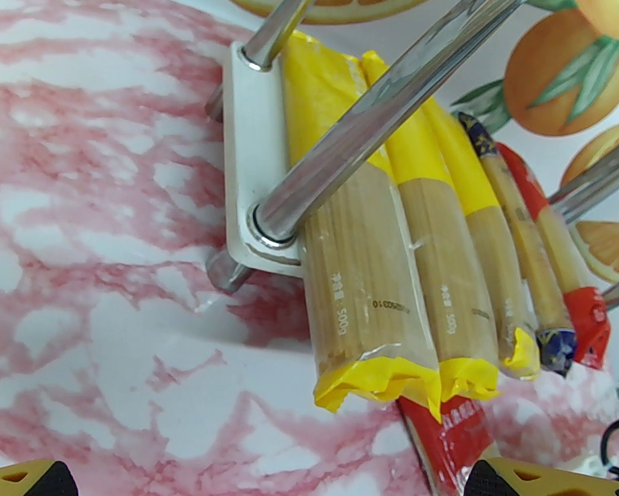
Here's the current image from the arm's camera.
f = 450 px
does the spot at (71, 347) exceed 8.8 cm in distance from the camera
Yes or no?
Yes.
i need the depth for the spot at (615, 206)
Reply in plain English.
78 cm, roughly.
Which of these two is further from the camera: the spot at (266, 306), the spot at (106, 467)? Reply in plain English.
I think the spot at (266, 306).
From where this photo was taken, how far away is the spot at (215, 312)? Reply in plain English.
It's roughly 28 cm from the lens.
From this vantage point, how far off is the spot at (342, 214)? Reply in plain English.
Approximately 25 cm.
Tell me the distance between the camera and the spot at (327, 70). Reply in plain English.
33 cm.
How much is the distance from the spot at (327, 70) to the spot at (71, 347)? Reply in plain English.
I'd say 26 cm.
